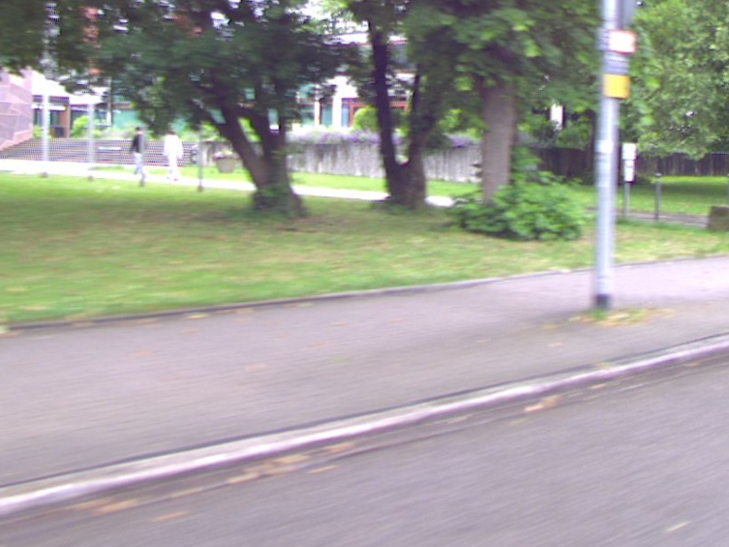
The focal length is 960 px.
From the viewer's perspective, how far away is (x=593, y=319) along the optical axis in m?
8.81

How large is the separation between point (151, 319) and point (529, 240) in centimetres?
725

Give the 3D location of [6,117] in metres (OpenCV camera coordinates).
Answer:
(-23.87, -9.91, 62.71)

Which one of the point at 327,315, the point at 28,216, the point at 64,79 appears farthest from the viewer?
the point at 64,79

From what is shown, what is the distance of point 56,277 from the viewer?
882 cm

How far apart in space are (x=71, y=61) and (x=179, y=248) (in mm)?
10803

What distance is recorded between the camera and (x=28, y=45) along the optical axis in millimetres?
19458

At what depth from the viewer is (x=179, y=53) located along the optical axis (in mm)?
13828

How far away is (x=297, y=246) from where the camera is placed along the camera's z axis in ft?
40.0

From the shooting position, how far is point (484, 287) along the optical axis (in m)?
10.4

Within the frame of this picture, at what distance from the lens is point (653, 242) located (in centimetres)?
1435

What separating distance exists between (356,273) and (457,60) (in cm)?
592

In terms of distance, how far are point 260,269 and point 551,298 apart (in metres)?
2.99

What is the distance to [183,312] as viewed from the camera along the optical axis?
8223mm

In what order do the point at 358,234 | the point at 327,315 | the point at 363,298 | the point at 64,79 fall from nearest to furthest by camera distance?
1. the point at 327,315
2. the point at 363,298
3. the point at 358,234
4. the point at 64,79

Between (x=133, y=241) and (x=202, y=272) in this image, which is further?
(x=133, y=241)

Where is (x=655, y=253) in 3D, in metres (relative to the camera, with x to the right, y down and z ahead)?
(3.99, -0.28, 13.32)

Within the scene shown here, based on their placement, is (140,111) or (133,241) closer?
(133,241)

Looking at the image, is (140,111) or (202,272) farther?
(140,111)

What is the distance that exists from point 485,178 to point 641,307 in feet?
18.9

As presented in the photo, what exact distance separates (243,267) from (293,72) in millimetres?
5162

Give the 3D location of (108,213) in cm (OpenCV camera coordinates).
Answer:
(-428, -97, 1595)

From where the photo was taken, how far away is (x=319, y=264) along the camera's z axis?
10.5 metres
